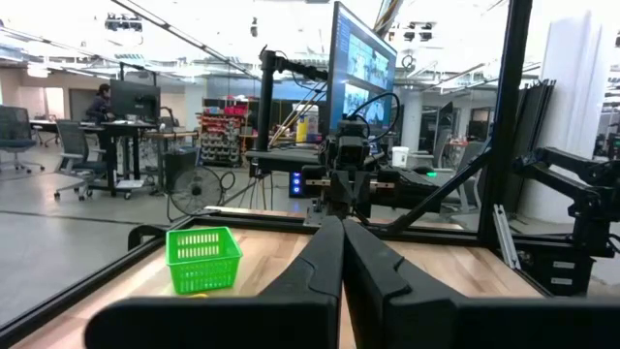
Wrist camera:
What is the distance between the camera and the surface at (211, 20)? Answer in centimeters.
Approximately 422.4 centimeters.

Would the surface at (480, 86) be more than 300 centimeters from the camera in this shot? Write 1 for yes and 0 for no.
1

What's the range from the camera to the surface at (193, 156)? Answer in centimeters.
Around 343.7 centimeters.

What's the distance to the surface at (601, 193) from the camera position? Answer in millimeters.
707 millimeters from the camera.

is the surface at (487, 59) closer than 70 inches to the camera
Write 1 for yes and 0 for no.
0

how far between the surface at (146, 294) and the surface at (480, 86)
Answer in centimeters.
It's about 463.6 centimeters.

